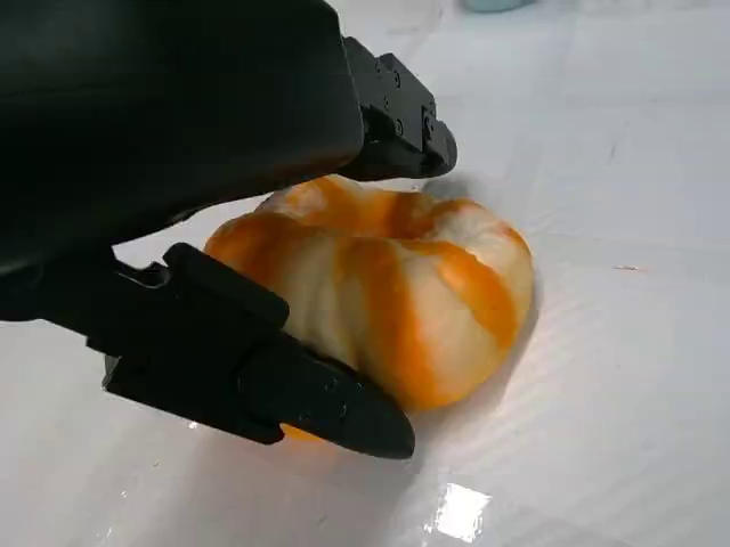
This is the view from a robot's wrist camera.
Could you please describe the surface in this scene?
It is a white, slightly shiny surface with a few small marks on it.
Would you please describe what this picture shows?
A black robotic gripper is positioned around a curved, orange-and-cream striped object that looks like a bread roll or croissant, resting on a white surface.
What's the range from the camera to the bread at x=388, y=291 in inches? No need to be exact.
5 in
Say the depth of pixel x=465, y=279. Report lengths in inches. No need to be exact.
5 in
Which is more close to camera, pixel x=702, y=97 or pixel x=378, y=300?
pixel x=378, y=300
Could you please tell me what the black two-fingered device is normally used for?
Gripping and picking up objects.
